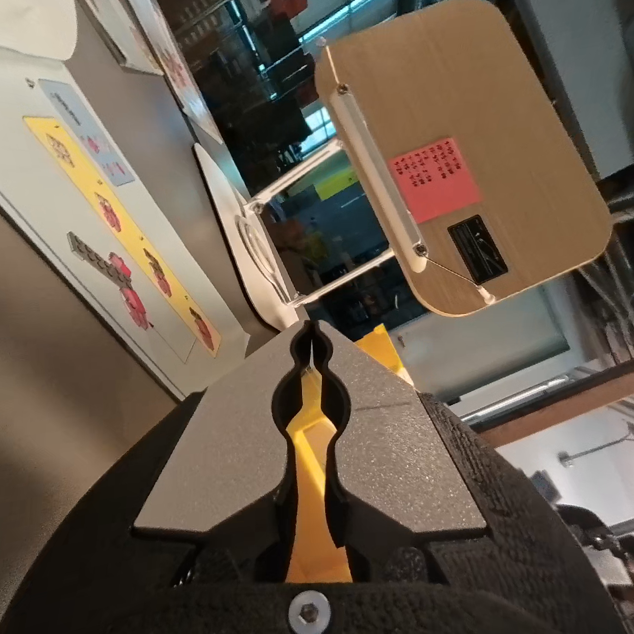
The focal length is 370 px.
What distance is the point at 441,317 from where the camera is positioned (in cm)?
402.1

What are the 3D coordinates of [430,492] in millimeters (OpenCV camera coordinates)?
(22, 34, 68)

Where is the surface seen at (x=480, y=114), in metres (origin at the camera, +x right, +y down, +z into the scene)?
(0.181, -0.220, 0.442)

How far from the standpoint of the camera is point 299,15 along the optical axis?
4.777 metres

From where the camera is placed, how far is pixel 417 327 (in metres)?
4.059

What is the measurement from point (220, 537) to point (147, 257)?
0.610ft

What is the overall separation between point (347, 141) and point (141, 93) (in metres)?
0.200

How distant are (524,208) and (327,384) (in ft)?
1.337

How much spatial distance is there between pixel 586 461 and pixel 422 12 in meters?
5.394

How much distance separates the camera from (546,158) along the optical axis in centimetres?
43.4

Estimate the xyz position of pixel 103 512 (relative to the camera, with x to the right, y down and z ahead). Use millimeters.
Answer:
(-39, 36, 64)

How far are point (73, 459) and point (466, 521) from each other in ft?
0.372

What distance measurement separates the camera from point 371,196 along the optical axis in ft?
1.371

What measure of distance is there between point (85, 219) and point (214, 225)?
193mm

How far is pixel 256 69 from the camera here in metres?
4.124

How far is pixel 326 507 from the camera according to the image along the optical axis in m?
0.077

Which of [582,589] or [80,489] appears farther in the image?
[80,489]

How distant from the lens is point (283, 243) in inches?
125.22

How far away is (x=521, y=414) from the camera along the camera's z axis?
8.652 feet
